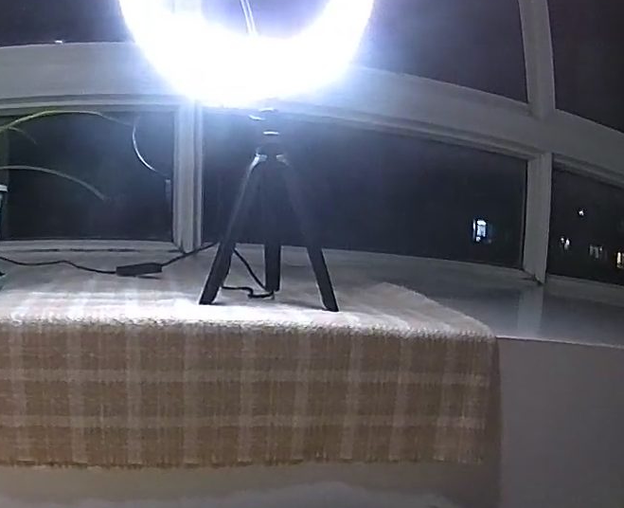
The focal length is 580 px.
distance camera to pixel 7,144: 1.12 m.
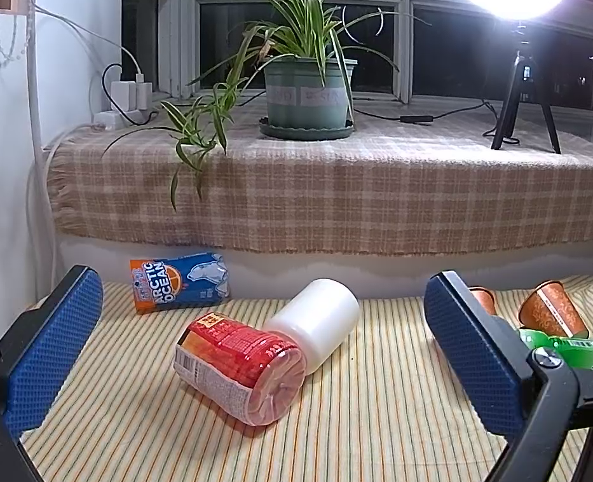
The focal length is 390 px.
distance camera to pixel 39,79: 0.43 m.
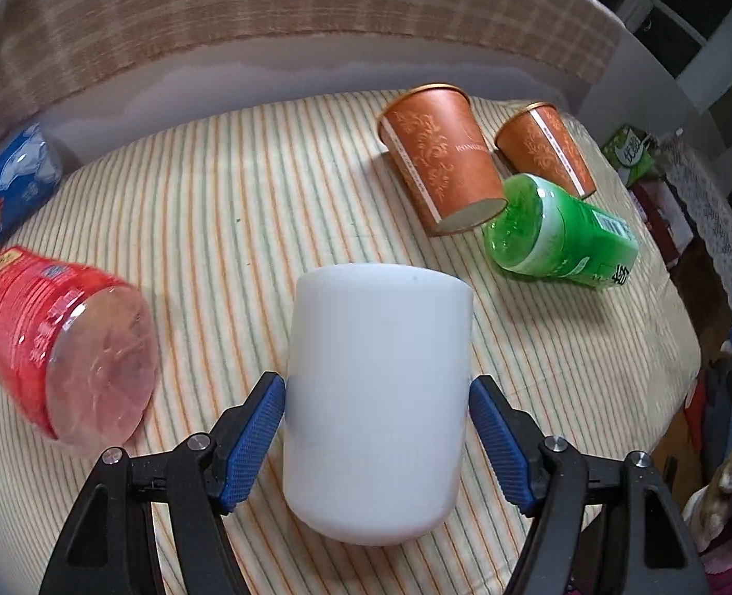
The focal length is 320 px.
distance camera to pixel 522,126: 0.21 m.
